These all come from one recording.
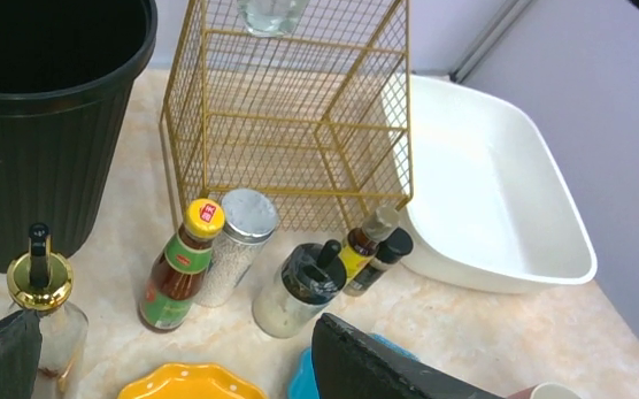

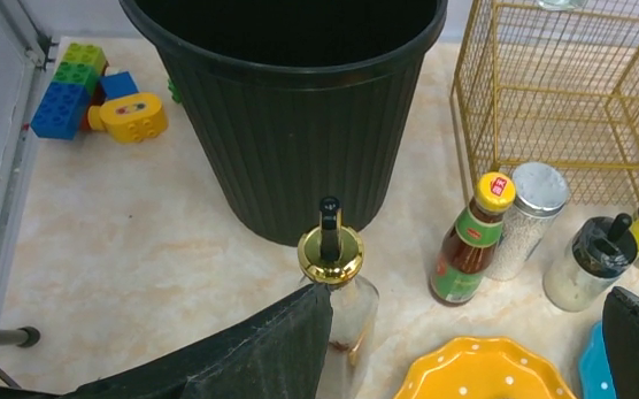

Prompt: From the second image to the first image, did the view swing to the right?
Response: yes

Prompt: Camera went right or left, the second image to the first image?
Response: right

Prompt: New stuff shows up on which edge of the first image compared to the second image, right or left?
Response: right

